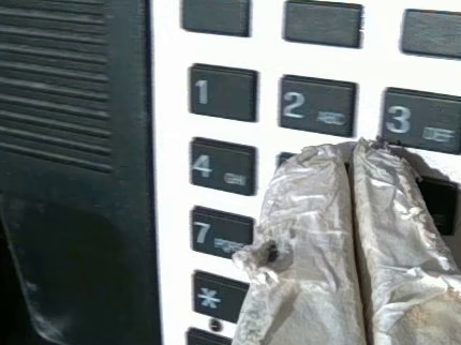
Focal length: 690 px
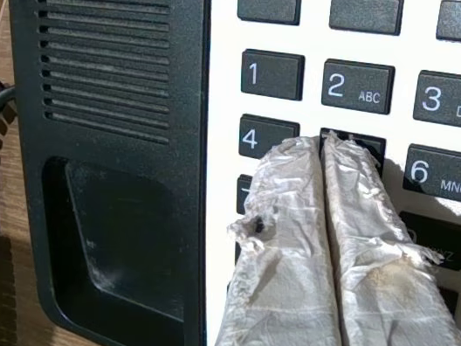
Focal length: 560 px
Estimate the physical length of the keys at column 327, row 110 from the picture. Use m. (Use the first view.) 0.015 m
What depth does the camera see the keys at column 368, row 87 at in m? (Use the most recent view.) 0.116 m
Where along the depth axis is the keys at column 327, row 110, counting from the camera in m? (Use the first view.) 0.126 m
